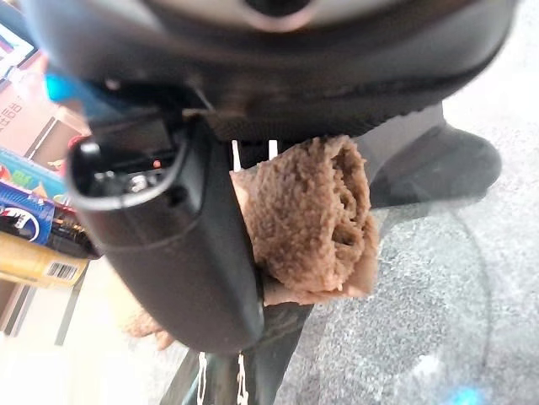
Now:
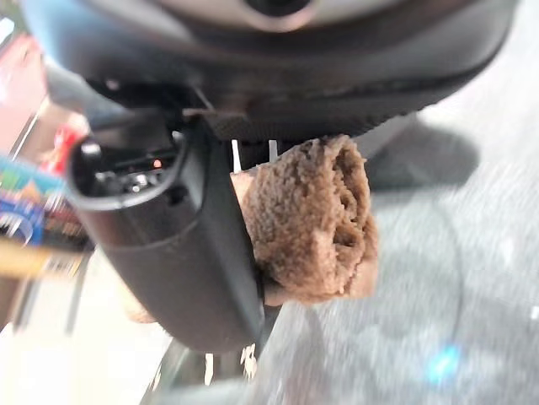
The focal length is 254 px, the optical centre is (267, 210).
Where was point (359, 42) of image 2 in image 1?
on the gripper
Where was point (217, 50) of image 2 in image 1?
on the gripper
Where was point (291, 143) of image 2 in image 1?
on the gripper
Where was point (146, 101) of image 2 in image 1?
on the gripper
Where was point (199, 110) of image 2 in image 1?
on the gripper
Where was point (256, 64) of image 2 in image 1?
on the gripper
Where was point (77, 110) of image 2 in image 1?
on the gripper
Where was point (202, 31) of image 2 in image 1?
on the gripper
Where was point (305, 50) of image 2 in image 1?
on the gripper
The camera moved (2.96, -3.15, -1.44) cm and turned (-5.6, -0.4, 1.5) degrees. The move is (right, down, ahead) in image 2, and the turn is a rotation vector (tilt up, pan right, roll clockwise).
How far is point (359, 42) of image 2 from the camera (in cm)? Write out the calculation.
Same point in image 1: it moves with the camera, so can't triangulate
Depth ~ 4.5 cm
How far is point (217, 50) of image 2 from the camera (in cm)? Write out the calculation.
Same point in image 1: it moves with the camera, so can't triangulate
Depth ~ 4.5 cm
